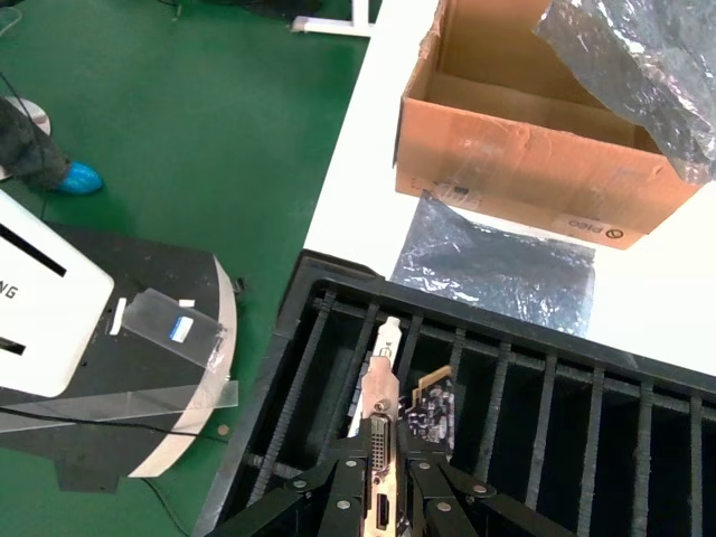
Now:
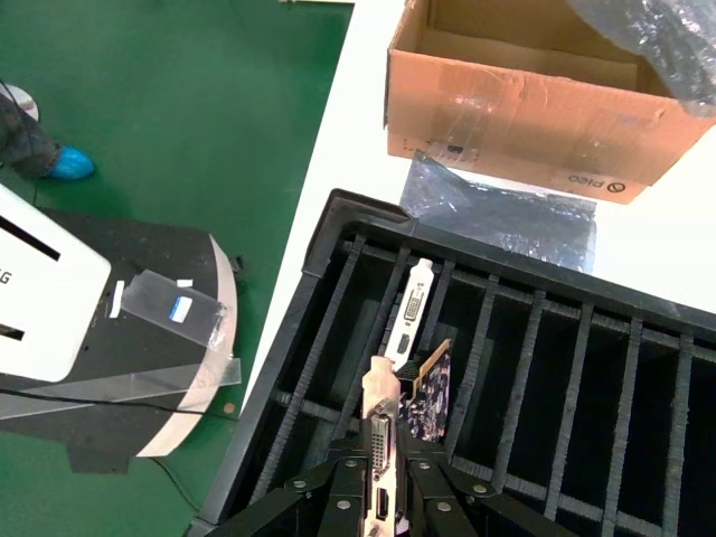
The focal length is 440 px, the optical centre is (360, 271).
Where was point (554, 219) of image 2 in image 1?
[554, 264]
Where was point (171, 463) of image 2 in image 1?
[162, 485]
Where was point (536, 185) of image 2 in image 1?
[538, 227]
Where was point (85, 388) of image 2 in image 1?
[81, 405]
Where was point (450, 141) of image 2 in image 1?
[456, 183]
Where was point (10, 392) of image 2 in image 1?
[5, 406]
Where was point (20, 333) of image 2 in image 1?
[21, 348]
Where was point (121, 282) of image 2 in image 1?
[123, 299]
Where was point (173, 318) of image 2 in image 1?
[174, 337]
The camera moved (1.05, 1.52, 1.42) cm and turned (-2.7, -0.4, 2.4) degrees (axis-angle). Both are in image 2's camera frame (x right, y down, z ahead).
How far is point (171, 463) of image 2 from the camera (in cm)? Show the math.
In image 1: (162, 485)
Lens distortion: small
With the camera's turn undone = (162, 485) rotated by (2.7, 0.4, -2.4) degrees = (178, 467)
Disparity in x = 178 - 171 = 7 px, too small to triangulate
Estimated depth: about 107.1 cm
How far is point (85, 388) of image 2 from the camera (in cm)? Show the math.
In image 1: (81, 405)
Lens distortion: small
With the camera's turn undone = (81, 405) rotated by (2.7, 0.4, -2.4) degrees = (94, 393)
Disparity in x = 94 - 85 = 9 px, too small to triangulate
Estimated depth: about 89.8 cm
